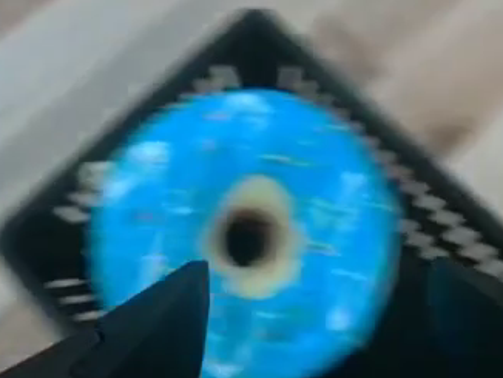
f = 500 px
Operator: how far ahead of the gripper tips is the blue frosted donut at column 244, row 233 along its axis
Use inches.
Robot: 1.0 in along the approach axis.
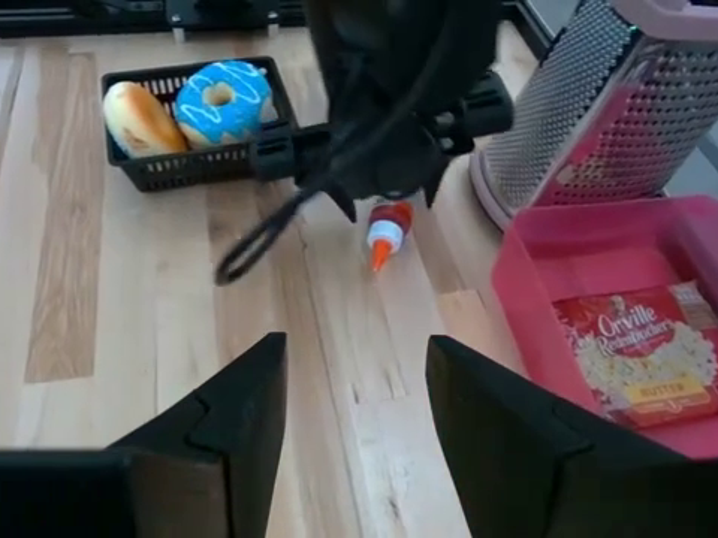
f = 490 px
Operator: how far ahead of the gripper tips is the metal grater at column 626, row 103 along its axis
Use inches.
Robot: 9.2 in along the approach axis.
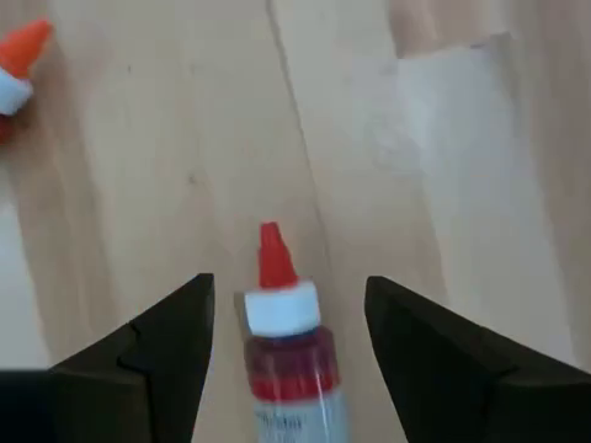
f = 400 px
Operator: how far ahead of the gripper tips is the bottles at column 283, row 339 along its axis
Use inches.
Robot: 0.9 in along the approach axis.
